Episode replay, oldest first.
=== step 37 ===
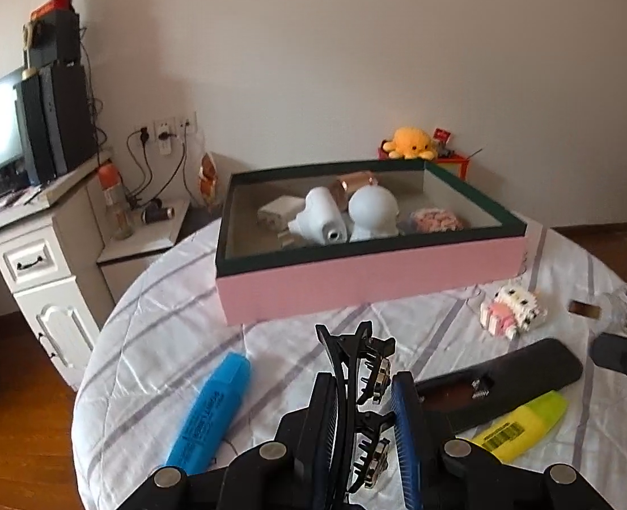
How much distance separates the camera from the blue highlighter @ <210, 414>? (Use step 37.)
Depth: 18.7 centimetres.
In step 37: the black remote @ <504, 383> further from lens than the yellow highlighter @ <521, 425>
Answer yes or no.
yes
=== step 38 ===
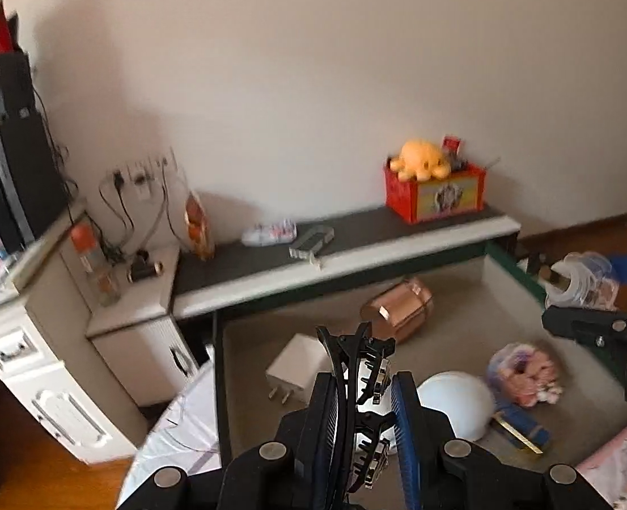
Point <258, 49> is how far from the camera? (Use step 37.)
114.1 centimetres from the camera.
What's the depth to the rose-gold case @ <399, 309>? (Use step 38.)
Estimated at 28.1 centimetres.
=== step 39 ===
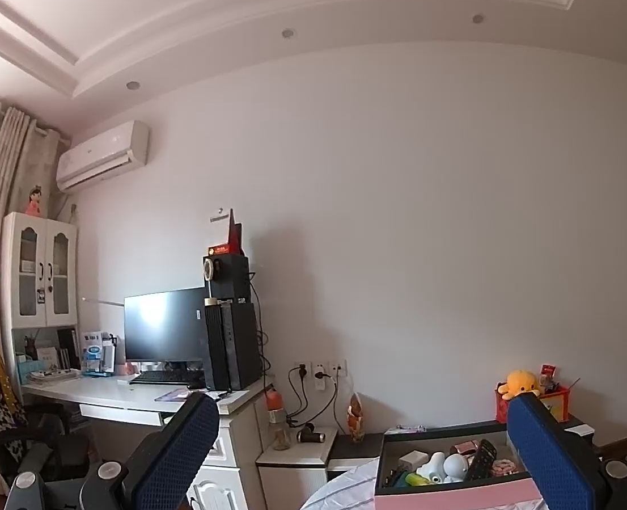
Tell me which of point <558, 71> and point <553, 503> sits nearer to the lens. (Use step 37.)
That's point <553, 503>.
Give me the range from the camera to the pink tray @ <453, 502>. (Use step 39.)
About 40.3 centimetres from the camera.
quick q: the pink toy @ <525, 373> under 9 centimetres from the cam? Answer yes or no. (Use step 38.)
no
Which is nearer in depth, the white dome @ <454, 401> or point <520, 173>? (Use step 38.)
the white dome @ <454, 401>
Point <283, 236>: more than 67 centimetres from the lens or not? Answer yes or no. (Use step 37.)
no
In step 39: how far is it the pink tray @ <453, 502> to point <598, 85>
Somewhere around 252.9 centimetres.
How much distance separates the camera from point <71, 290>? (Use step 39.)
Roughly 199.5 centimetres.
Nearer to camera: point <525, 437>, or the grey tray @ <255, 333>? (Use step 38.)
Point <525, 437>, it seems.
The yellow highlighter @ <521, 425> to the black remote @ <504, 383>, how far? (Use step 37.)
Around 3.6 centimetres, point to point.
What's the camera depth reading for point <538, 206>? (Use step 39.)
Estimated at 152.7 centimetres.
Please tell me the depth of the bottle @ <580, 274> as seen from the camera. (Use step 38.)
The camera is 16.3 centimetres from the bottle @ <580, 274>.
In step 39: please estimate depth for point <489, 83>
The depth is 168.1 centimetres.
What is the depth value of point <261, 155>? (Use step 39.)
That's 186.8 centimetres.
